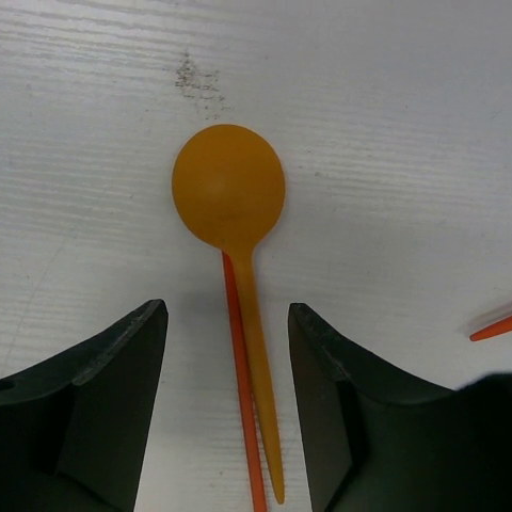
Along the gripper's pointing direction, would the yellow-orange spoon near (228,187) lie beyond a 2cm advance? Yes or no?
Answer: yes
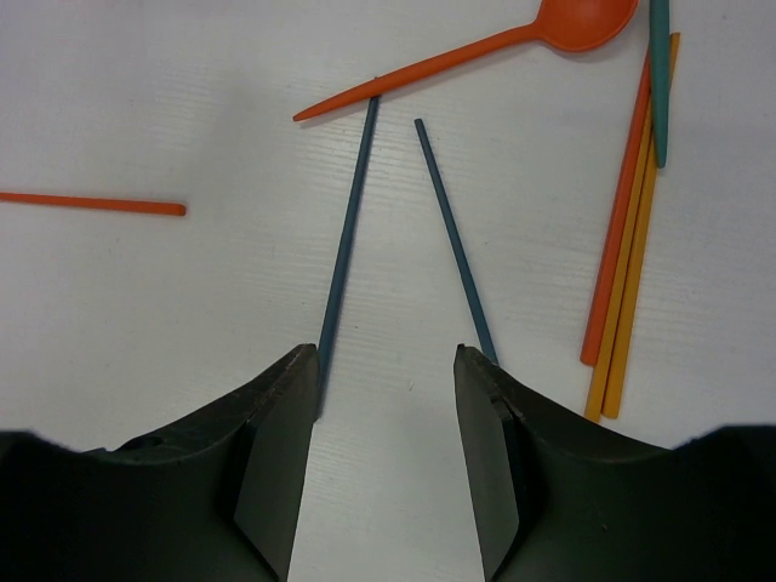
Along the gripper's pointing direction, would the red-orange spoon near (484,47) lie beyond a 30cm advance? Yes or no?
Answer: no
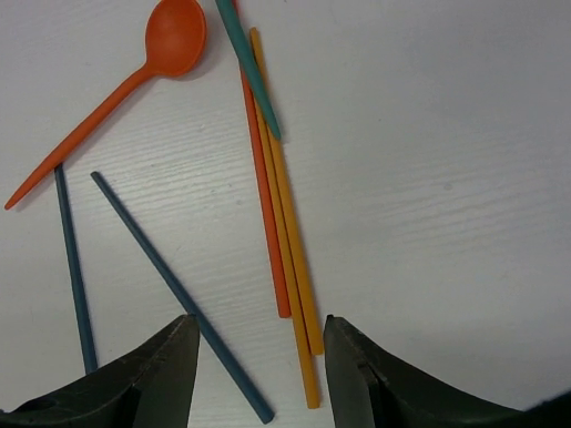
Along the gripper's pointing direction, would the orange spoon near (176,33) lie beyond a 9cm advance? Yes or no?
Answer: yes
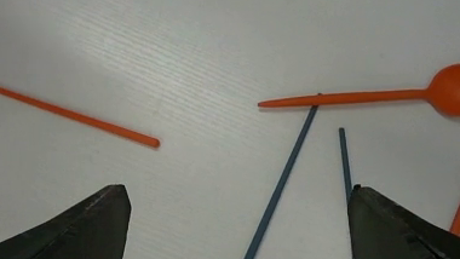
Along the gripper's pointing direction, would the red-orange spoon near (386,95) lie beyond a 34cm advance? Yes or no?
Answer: no
